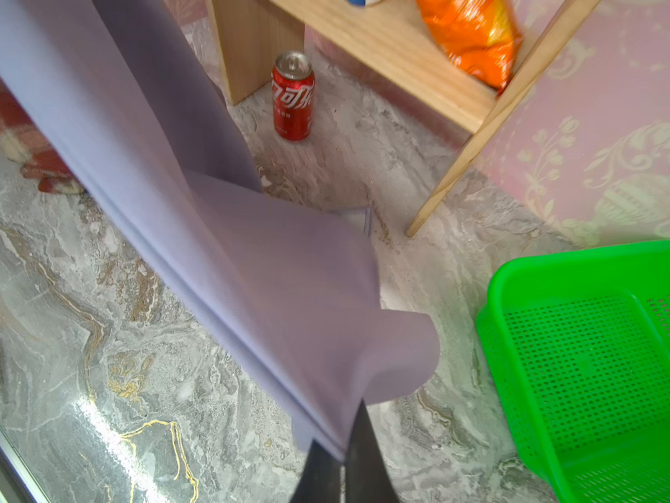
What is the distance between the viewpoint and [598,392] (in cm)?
40.4

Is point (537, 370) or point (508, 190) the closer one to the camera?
point (537, 370)

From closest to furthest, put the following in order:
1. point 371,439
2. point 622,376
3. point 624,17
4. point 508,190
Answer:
1. point 371,439
2. point 624,17
3. point 622,376
4. point 508,190

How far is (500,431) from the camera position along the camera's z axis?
0.364 m

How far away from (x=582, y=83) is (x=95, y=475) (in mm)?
731

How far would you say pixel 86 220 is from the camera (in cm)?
39.4

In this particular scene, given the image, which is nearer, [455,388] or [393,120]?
[455,388]

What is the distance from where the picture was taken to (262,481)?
12.20 inches

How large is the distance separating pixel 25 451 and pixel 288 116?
483 mm

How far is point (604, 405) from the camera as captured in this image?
1.306ft

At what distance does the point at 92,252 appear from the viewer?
378 mm

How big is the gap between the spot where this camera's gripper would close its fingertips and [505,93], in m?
0.278

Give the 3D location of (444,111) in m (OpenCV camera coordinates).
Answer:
(0.112, -0.132, 0.283)

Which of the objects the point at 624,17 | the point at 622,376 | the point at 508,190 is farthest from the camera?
the point at 508,190

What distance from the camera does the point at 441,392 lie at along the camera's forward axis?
0.373m

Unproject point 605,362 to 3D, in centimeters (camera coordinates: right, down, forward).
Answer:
(41.1, 15.7, 42.5)

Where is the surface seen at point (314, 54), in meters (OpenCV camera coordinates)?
(-0.045, -0.403, 0.611)

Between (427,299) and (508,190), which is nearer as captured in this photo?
(427,299)

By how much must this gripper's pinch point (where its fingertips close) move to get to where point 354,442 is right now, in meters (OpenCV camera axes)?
(0.003, -0.005, -0.025)

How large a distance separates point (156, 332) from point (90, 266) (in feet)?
0.407

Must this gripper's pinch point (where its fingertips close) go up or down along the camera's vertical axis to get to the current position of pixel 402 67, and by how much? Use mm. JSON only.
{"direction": "up", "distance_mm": 226}

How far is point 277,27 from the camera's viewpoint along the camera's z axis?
507 millimetres

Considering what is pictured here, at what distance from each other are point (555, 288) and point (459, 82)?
1.093ft

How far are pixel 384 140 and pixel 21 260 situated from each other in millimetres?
564

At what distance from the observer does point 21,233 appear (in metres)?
0.374

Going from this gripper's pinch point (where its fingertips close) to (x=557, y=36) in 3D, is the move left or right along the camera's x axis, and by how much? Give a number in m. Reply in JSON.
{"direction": "right", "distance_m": 0.162}

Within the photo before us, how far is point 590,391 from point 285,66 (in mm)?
619
